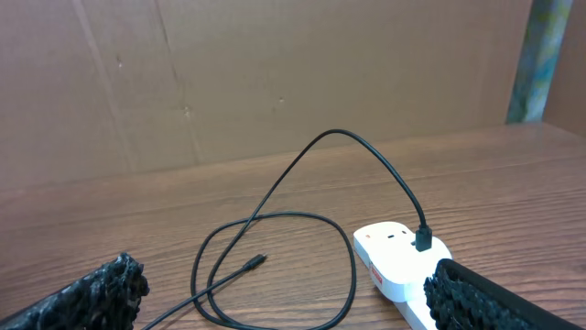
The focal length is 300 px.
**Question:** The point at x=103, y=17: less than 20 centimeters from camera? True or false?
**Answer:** False.

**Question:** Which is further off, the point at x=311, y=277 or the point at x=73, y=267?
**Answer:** The point at x=73, y=267.

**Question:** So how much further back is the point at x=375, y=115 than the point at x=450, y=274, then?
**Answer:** Approx. 52.5 centimeters.

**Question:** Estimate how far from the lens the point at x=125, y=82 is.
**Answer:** Approx. 56.8 centimeters.

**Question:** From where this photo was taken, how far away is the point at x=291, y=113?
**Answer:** Approx. 60.3 centimeters.

